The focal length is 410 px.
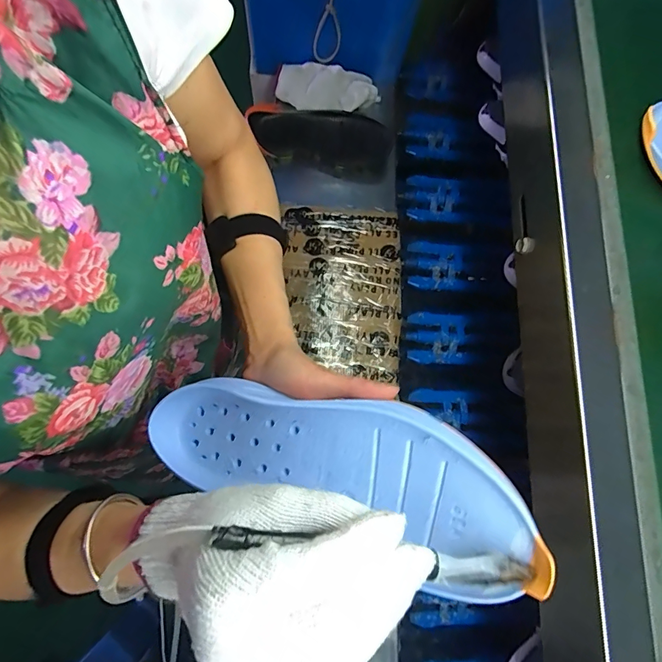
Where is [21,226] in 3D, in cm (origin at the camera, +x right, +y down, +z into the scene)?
(-13.0, -4.4, 17.3)

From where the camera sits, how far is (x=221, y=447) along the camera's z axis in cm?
32.3

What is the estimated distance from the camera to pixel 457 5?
2.188 ft

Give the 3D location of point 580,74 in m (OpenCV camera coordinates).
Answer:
(0.232, -0.238, 0.381)

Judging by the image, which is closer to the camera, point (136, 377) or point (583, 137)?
point (136, 377)

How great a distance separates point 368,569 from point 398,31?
0.854 meters

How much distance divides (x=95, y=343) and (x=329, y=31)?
0.721 metres

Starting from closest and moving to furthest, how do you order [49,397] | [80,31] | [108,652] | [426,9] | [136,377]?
1. [80,31]
2. [49,397]
3. [136,377]
4. [426,9]
5. [108,652]

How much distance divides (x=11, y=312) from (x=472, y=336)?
71.3cm

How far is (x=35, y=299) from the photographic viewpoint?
0.187 meters

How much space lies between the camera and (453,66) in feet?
2.566

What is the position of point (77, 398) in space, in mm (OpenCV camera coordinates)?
(-143, 38, 232)

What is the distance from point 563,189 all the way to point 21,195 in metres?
0.386

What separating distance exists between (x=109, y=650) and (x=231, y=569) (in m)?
1.094

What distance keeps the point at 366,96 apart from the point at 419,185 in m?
0.190

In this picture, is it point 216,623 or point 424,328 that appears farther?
point 424,328

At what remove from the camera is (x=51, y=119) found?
0.568ft

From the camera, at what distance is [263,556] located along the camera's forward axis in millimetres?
178

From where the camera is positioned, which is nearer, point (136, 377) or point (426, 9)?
point (136, 377)

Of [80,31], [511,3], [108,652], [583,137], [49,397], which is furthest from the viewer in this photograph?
[108,652]

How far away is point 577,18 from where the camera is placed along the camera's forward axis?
39.9 centimetres

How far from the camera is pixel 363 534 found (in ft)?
0.623

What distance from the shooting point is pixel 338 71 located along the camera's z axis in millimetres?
754
